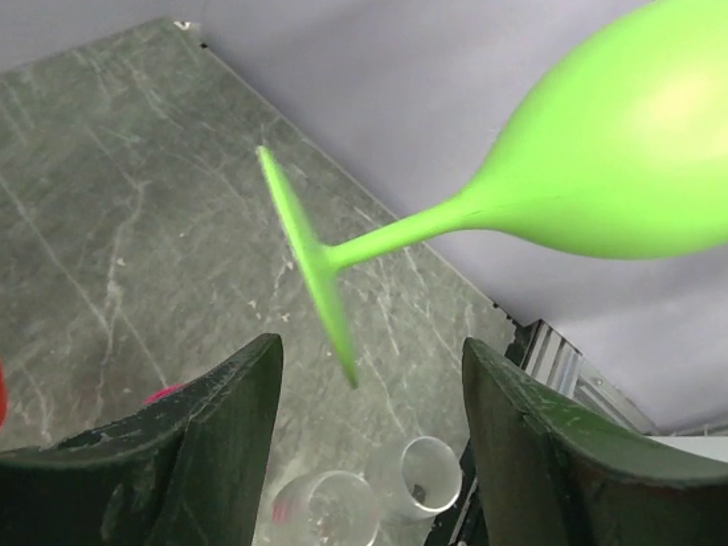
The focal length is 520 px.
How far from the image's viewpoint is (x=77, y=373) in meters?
0.48

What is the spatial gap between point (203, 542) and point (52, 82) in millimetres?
683

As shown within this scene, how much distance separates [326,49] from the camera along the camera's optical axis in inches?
28.58

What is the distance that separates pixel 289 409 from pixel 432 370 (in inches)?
8.23

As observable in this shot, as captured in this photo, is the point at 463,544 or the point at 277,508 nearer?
the point at 277,508

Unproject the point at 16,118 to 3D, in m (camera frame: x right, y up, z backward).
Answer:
(-0.383, 0.171, -0.577)

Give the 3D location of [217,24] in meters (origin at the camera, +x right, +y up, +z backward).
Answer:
(-0.220, 0.375, -0.787)

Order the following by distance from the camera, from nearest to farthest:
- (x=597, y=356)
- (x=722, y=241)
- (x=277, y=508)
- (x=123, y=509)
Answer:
(x=123, y=509) → (x=722, y=241) → (x=277, y=508) → (x=597, y=356)

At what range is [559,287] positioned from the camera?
778 mm

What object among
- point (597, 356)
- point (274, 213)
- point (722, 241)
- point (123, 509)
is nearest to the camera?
point (123, 509)

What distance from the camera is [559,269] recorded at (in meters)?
0.76

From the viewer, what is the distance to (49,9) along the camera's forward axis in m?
0.59

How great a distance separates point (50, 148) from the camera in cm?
57.9

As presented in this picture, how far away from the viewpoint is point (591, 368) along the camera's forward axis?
0.83 meters

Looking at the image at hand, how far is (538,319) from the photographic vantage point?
835mm

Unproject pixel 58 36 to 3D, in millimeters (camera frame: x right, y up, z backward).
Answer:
(-364, 283, -625)

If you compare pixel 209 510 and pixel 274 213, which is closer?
pixel 209 510

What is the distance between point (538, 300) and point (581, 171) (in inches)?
27.83

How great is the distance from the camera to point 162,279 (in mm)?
566

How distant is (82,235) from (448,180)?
18.82 inches

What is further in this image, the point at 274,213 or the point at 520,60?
the point at 274,213

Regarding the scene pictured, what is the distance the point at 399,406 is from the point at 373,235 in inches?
20.08

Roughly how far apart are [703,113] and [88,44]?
0.74 metres
